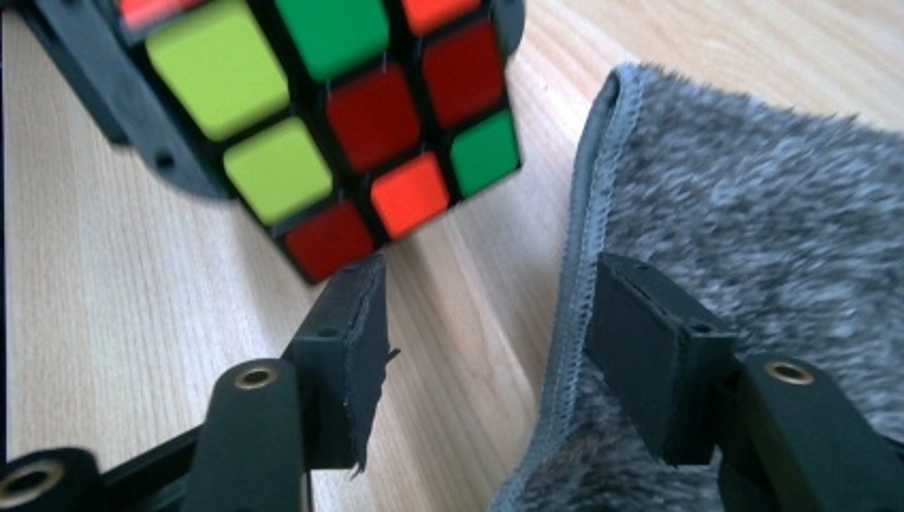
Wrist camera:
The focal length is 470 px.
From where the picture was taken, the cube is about nine centimetres away.
